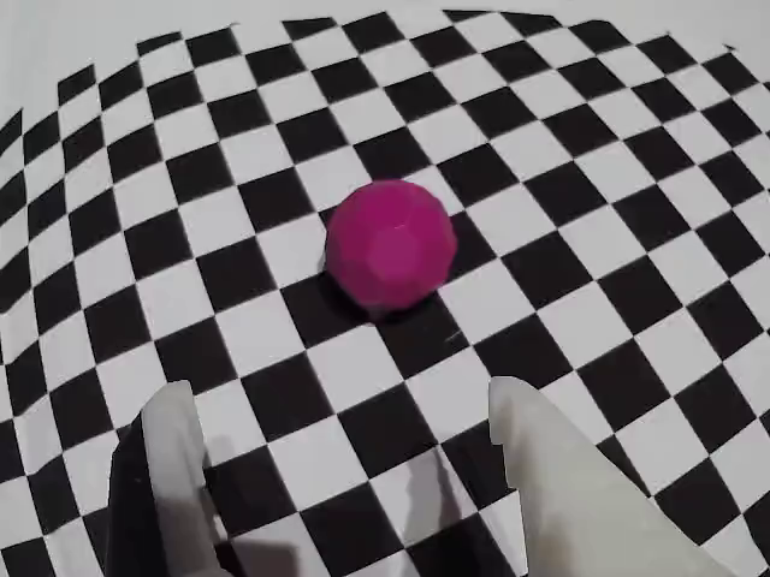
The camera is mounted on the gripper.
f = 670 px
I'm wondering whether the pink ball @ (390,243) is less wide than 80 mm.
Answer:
Yes
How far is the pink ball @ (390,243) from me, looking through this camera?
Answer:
157 mm
